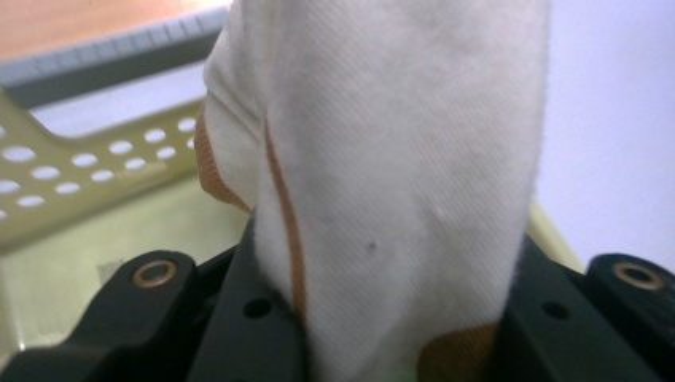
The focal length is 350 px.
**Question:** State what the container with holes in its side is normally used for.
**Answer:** It is normally used for holding and storing items.

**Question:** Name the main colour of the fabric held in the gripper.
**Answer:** The fabric is mainly off-white.

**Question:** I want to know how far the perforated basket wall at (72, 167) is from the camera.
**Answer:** 14.7 cm.

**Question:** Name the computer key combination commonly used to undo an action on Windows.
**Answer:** Ctrl + Z

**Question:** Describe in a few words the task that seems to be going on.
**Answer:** Moving a cloth with a gripper

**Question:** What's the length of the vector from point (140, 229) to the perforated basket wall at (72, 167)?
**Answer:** Best guess: 4.3 cm.

